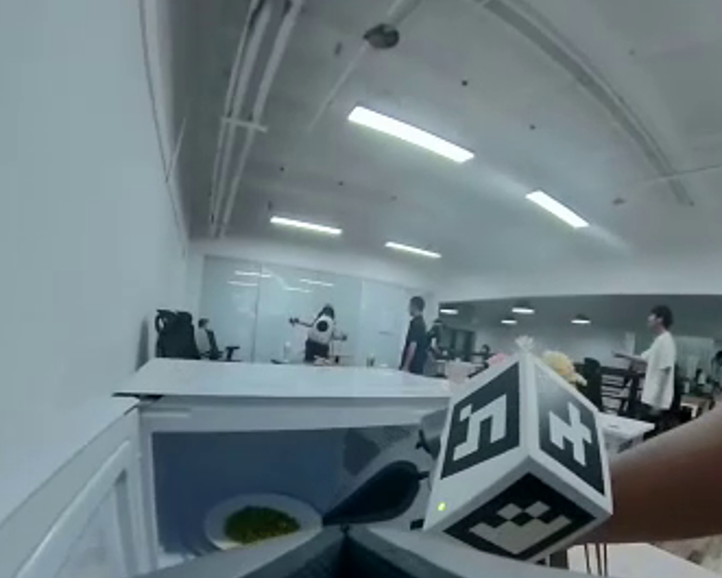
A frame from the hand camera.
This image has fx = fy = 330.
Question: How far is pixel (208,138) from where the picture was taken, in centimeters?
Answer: I'd say 368.5 centimeters.

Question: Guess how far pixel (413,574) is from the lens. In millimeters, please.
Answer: That's 60 millimeters.

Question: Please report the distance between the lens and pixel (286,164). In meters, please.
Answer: Roughly 4.883 meters.

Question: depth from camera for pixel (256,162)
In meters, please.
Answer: It's about 4.799 meters away.

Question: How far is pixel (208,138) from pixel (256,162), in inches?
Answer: My estimate is 45.0 inches.

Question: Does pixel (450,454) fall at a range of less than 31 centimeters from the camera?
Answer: Yes

